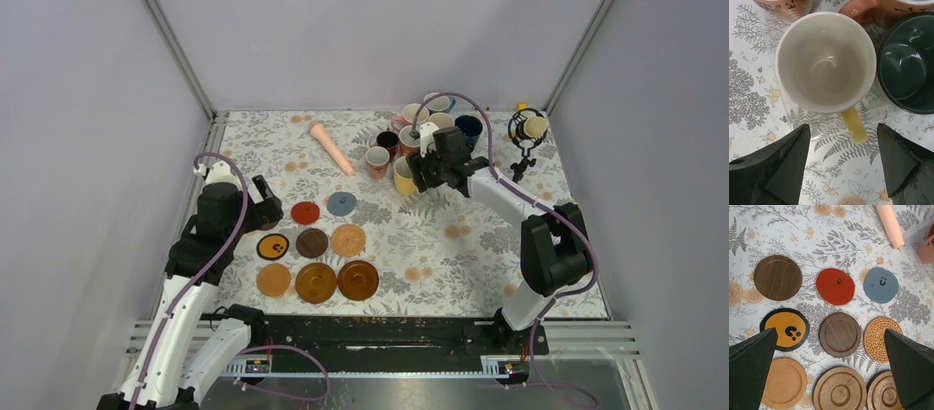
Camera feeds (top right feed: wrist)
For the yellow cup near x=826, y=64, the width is eight centimetres.
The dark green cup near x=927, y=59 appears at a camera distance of twenty-three centimetres.
